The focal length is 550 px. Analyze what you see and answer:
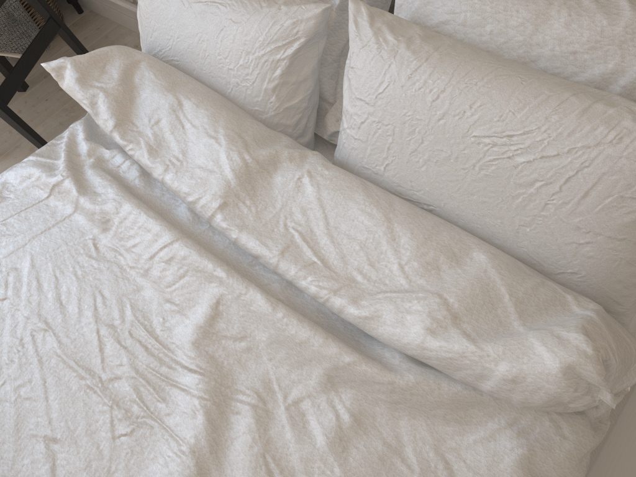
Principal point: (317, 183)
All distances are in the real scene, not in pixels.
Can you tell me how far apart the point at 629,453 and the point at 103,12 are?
2.34 meters

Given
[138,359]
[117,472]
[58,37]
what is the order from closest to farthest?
1. [117,472]
2. [138,359]
3. [58,37]

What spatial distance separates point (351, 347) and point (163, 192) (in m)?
0.49

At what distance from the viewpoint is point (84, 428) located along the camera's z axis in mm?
782

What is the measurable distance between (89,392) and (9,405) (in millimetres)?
132

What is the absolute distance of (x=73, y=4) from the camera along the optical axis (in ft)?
7.78

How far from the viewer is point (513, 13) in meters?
0.76

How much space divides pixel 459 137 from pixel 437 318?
0.24 meters

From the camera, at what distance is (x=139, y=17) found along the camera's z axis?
120 centimetres

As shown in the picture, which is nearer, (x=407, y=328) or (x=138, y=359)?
(x=407, y=328)

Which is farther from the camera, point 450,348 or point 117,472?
point 117,472

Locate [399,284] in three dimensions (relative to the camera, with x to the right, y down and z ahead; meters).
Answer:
(0.11, 0.14, 0.74)

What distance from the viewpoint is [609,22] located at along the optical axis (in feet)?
2.29

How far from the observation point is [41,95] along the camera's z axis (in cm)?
211

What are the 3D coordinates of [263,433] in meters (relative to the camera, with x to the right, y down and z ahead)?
(-0.07, 0.33, 0.72)

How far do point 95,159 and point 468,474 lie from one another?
2.80 ft

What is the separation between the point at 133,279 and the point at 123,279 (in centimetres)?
2

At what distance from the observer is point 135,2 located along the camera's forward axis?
205 centimetres

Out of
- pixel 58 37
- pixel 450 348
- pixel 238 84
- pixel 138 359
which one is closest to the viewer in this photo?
pixel 450 348

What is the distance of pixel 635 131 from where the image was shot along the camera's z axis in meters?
0.62

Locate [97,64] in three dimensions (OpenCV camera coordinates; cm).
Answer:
(-44, -24, 109)

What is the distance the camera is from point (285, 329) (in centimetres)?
76
